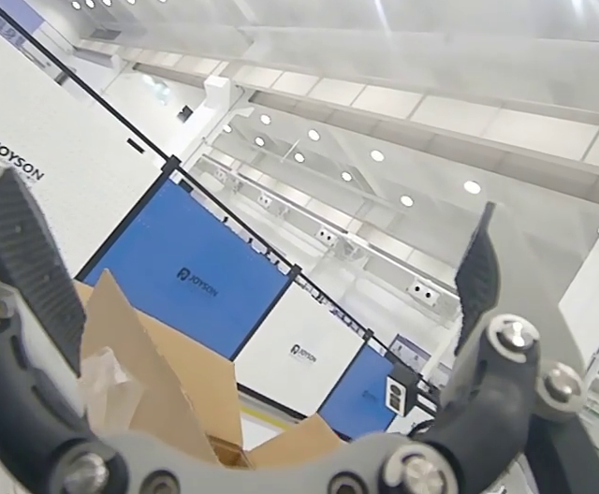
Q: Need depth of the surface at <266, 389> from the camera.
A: 3947mm
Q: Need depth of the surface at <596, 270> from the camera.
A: 7253mm
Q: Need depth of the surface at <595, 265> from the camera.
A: 7311mm
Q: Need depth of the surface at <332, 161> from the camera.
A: 12600mm
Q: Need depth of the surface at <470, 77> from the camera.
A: 9205mm
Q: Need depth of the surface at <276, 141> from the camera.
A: 12816mm
